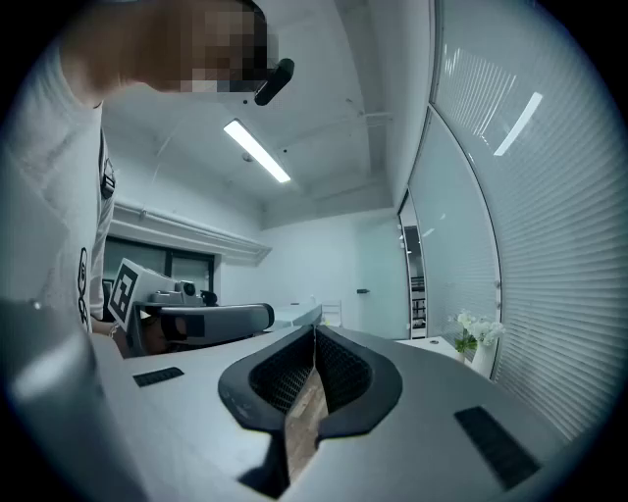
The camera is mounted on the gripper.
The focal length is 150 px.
- What's the camera depth reading for the point at [236, 159]? Tell me briefly.
- Depth: 2.33 metres.
- Camera distance of the point at [428, 222]? Answer in a sentence.
- The camera is 1.26 metres from the point at [428, 222].
- Checking: how far is the point at [332, 232] from my camera right now? Tell me briefly.
- Approximately 2.98 metres.
- Next: the point at [326, 302] or the point at [334, 126], which is closer to the camera? Answer in a sentence.
- The point at [334, 126] is nearer.
- The point at [384, 241] — depth? Tell me briefly.
- Approximately 2.57 metres.
- What's the depth of the point at [281, 139] in this frame? Tell me briefly.
- Close to 2.09 metres.
- How far is the point at [334, 126] away from the point at [384, 241]? Tell me briefly.
- Estimated: 2.13 metres.
